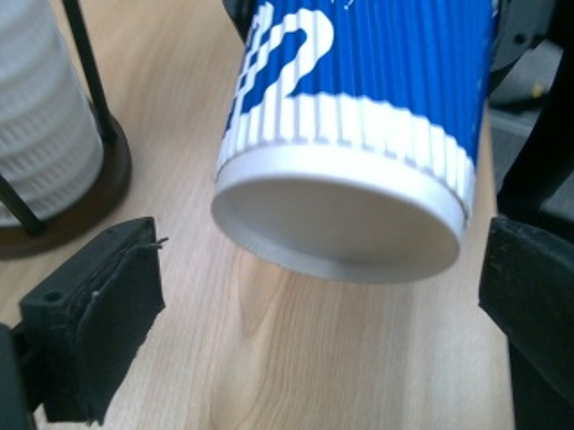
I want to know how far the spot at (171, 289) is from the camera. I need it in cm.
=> Roughly 18.8 centimetres.
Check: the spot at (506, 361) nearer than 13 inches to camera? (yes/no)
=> Yes.
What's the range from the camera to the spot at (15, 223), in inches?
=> Roughly 7.0 inches.
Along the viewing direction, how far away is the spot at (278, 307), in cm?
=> Roughly 19.1 centimetres.
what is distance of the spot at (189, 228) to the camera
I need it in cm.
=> Roughly 20.7 centimetres.
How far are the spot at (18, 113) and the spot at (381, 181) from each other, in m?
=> Roughly 0.137 metres.
